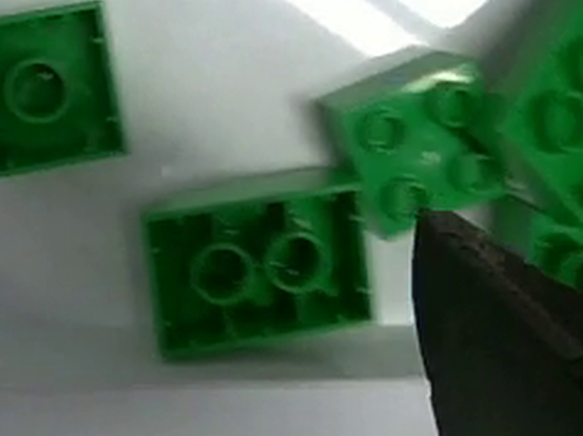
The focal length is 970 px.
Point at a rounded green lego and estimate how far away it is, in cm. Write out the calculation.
Location: (219, 270)
Endpoints: (189, 274), (253, 274)
Size in pixels = 253 − 189 = 64 px
Physical size ≈ 1.4 cm
Distance from the camera = focal length × physical size ÷ size in pixels = 970 × 1.4 ÷ 64 = 21.2 cm
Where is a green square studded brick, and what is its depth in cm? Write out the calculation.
Location: (410, 126)
Endpoints: (350, 167), (490, 115)
Size in pixels = √((490 − 350)² + (167 − 115)²) = 149 px
Physical size ≈ 3.2 cm
Distance from the camera = focal length × physical size ÷ size in pixels = 970 × 3.2 ÷ 149 = 20.8 cm
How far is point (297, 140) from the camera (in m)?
0.22
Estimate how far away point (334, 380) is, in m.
0.23
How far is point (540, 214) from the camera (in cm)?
20.8
